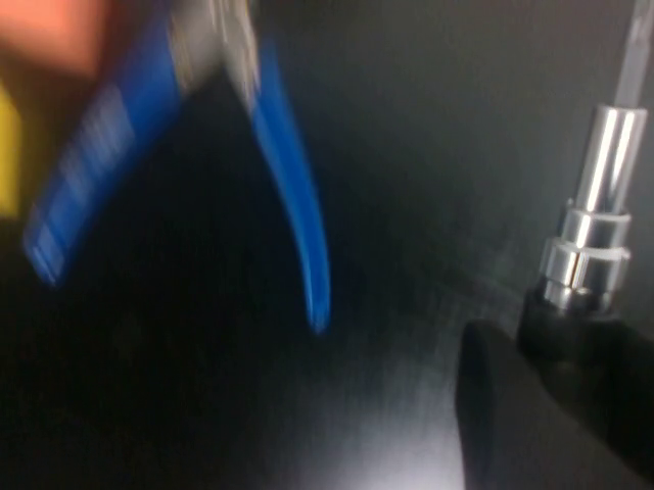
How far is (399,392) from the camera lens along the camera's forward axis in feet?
0.800

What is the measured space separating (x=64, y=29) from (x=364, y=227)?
123 millimetres

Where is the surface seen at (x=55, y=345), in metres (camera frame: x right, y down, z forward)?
(-0.096, 0.034, 0.227)

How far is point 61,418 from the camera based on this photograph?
22.8cm

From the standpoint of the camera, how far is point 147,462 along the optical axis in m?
0.232

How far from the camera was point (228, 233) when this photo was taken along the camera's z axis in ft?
0.765

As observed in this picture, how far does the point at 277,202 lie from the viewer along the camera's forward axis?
0.771 feet

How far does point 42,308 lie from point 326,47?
0.469 ft

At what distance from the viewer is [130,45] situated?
22.5 cm

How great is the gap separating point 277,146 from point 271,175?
0.036 ft

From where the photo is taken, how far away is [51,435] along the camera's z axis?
0.746 feet

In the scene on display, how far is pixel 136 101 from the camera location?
22.5cm

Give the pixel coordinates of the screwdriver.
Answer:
(598, 204)

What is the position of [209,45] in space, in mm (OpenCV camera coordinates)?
(-39, -74, 221)

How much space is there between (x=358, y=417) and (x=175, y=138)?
0.420 feet
